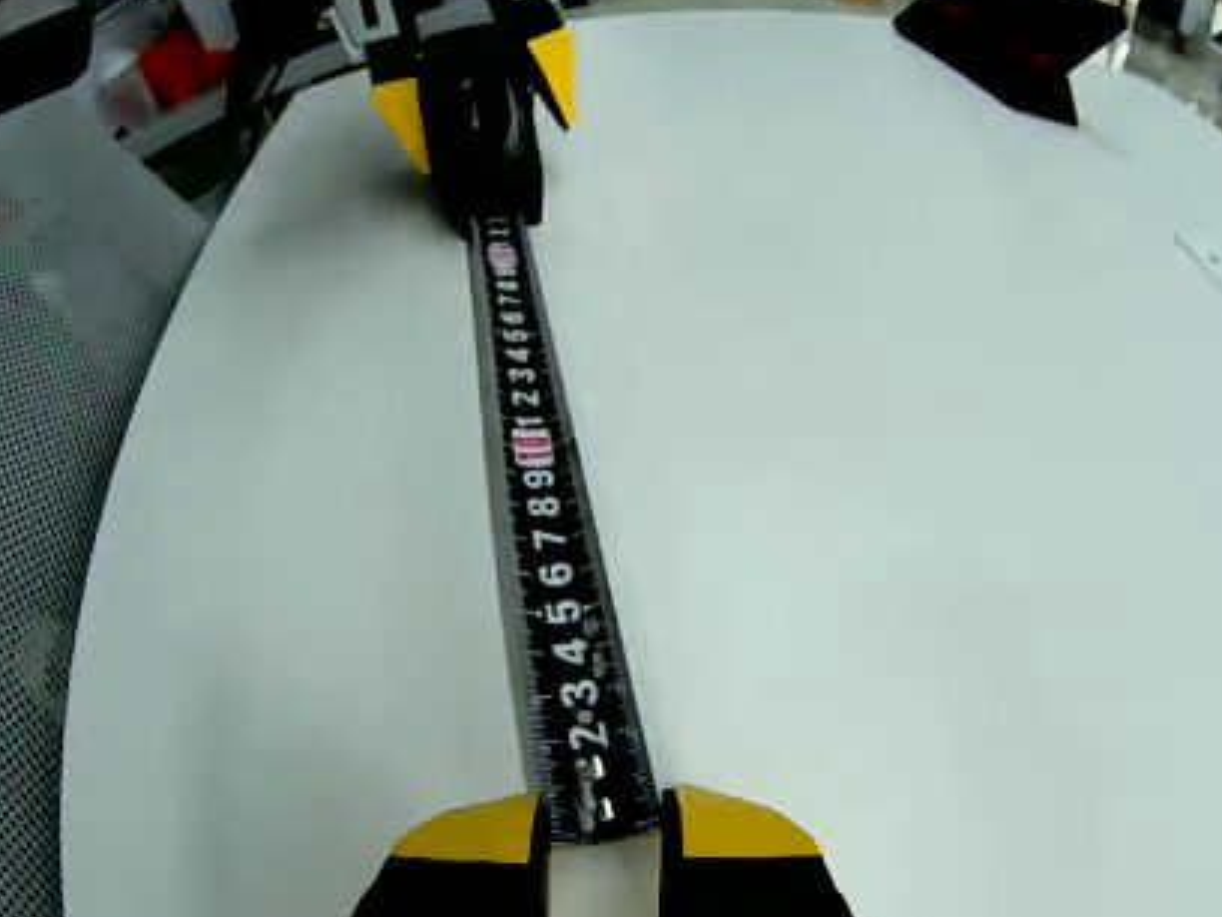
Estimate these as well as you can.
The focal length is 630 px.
(1) For a two-finger grasp, how wide is the tape measure at column 594, row 780?
Solution: Roughly 25 mm.
(2) Tell me how far into the scene the tape measure at column 594, row 780 sits, measured from the camera.
Solution: Roughly 118 mm.
